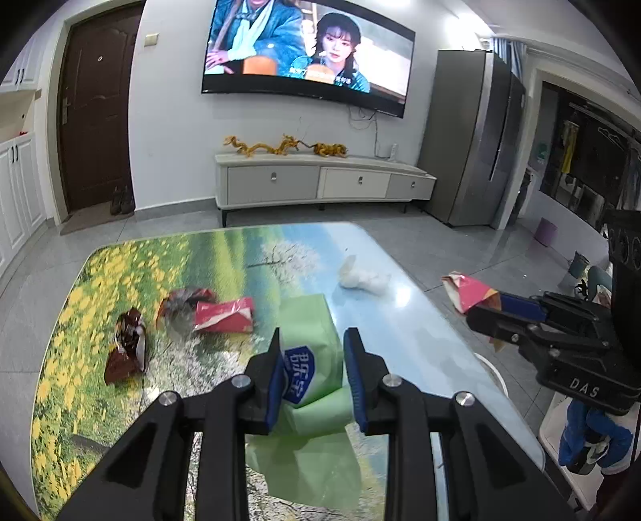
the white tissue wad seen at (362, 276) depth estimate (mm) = 350
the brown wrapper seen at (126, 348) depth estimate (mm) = 191
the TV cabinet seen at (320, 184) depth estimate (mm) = 1538
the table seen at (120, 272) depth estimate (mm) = 311
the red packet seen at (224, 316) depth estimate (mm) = 247
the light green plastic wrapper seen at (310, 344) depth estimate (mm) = 96
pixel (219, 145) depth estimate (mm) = 1352
